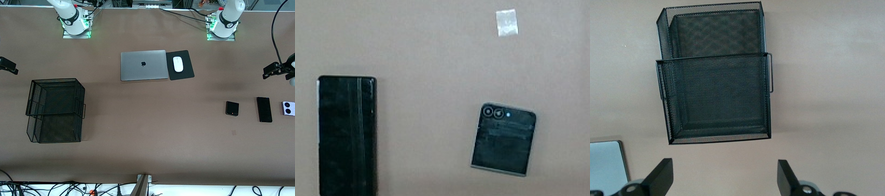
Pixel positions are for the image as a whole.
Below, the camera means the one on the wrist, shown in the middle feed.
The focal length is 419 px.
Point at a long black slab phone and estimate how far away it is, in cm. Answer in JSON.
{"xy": [348, 138], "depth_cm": 52.2}
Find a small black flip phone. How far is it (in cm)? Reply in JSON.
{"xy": [505, 140], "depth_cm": 52.5}
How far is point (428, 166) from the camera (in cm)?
53.8
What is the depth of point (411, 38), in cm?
51.5
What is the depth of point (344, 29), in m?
0.51
